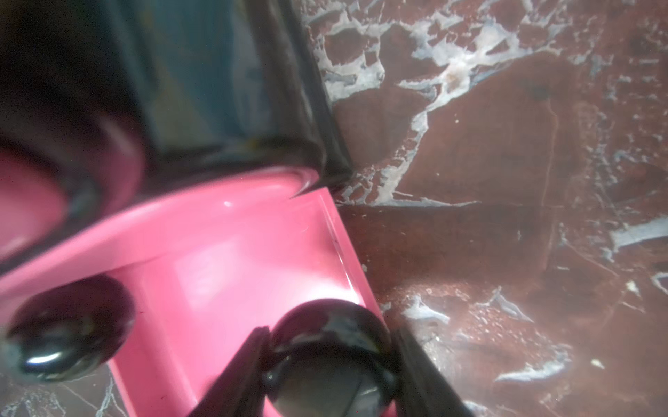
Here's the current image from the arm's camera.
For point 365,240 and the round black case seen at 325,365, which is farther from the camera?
Point 365,240

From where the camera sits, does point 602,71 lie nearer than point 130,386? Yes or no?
Yes

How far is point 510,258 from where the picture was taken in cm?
12.8 cm

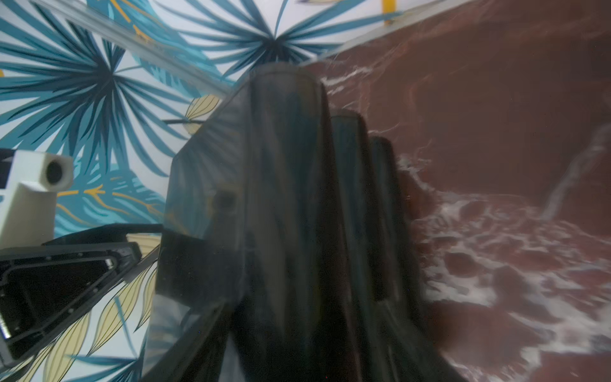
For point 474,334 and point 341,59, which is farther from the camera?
Point 341,59

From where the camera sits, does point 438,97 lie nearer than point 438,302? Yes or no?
No

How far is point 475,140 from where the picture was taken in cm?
20.0 cm

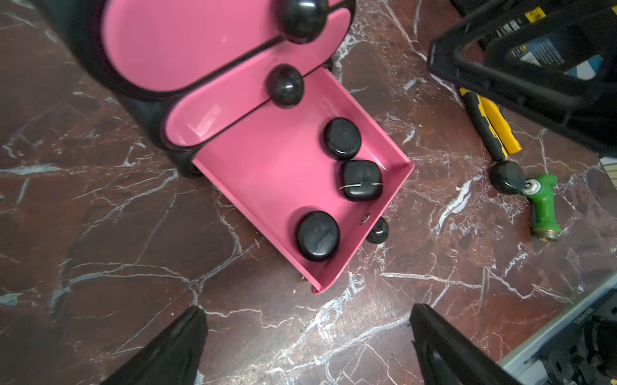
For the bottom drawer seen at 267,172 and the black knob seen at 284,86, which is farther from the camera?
The bottom drawer

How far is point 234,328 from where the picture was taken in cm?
20.4 cm

